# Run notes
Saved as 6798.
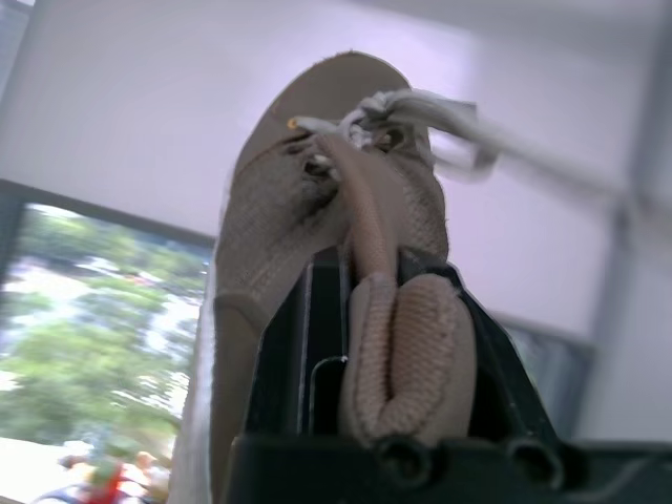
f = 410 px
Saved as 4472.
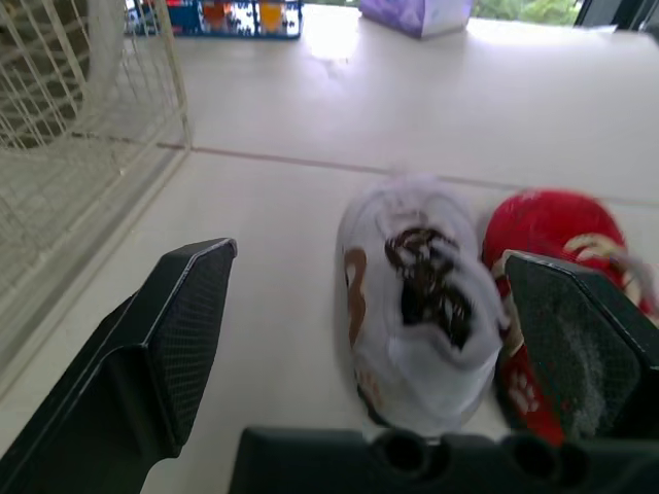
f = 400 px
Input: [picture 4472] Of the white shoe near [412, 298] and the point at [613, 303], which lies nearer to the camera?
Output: point at [613, 303]
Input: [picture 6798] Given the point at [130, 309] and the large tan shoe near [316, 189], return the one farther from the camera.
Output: point at [130, 309]
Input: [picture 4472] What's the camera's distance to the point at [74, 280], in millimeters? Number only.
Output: 208
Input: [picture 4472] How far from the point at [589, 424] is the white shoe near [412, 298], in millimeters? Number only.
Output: 89
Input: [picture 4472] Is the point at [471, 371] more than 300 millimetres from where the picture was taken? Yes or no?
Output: no
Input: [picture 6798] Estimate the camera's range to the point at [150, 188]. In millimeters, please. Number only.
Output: 908
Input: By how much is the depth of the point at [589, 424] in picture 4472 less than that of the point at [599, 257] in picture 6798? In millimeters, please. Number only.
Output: 773
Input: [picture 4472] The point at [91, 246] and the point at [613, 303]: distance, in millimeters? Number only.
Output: 236
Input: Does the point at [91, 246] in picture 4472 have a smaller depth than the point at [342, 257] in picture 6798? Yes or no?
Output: no
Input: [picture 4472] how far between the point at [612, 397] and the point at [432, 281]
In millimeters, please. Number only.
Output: 92
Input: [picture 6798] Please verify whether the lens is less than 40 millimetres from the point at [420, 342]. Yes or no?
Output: no
